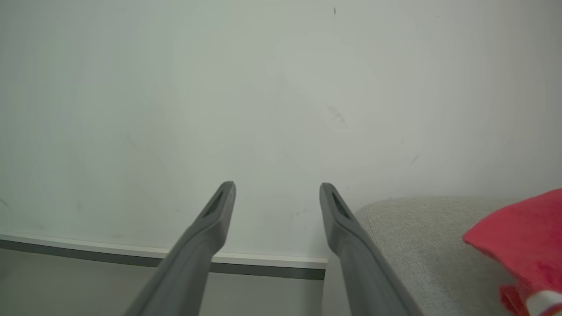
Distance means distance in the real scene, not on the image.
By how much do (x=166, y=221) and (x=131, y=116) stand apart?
0.258 meters

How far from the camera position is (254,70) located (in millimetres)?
372

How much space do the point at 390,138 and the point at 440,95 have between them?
107mm

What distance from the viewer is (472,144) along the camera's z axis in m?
0.393

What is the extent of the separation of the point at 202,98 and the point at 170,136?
0.360 feet

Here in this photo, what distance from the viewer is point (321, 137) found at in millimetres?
413

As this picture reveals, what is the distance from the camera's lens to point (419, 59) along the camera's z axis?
1.126 feet

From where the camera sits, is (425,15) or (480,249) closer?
(480,249)

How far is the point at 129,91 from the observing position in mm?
404

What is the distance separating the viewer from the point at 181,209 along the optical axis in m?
0.514

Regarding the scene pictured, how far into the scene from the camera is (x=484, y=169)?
0.412 meters

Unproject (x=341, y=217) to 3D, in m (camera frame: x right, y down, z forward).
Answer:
(0.025, 0.018, 0.086)

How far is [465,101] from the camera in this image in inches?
14.31

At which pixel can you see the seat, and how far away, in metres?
(422, 237), 0.230 metres

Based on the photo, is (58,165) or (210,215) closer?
(210,215)

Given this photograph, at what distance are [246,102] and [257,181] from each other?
16.3 centimetres

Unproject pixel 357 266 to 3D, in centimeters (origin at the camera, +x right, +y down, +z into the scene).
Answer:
(2.5, 2.9, 6.8)

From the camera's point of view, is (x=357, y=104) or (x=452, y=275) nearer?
(x=452, y=275)
